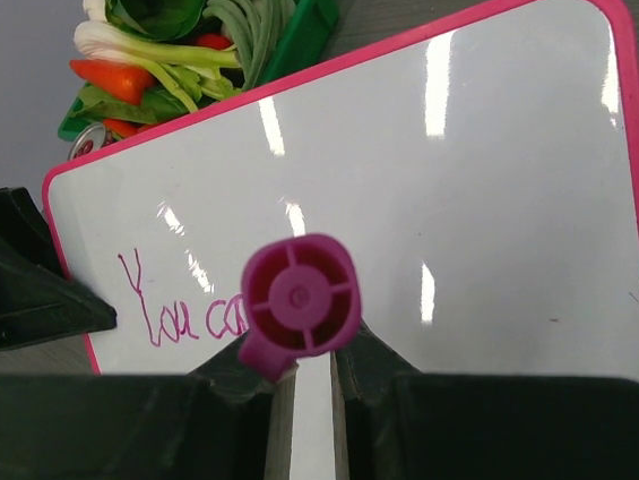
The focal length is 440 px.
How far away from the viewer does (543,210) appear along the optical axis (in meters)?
0.17

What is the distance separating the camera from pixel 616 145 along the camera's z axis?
0.502ft

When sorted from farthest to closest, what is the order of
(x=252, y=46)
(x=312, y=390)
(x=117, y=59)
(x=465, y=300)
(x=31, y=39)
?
(x=31, y=39)
(x=117, y=59)
(x=252, y=46)
(x=312, y=390)
(x=465, y=300)

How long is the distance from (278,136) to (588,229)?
13.8 cm

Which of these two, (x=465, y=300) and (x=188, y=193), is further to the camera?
(x=188, y=193)

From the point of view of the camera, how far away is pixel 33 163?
2.319 feet

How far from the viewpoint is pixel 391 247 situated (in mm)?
200

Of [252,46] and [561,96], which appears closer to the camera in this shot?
[561,96]

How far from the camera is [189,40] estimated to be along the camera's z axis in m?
0.47

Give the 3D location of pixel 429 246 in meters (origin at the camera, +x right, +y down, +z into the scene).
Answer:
(0.048, 0.003, 0.192)

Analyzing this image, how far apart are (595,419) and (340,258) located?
3.7cm

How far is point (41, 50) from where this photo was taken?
686 millimetres

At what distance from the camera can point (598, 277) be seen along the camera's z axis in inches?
6.42

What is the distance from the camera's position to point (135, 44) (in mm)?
491

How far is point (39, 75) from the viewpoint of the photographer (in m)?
0.69

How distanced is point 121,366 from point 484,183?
0.892 feet

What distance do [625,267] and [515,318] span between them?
44mm

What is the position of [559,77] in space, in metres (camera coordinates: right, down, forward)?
(0.086, -0.058, 0.157)

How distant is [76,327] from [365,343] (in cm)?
27.6

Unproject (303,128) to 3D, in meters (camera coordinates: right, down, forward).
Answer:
(-0.007, -0.052, 0.208)

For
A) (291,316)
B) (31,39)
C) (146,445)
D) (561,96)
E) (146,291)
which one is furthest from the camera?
(31,39)

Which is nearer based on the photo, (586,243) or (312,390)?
(586,243)

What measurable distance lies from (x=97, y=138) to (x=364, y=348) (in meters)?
0.38
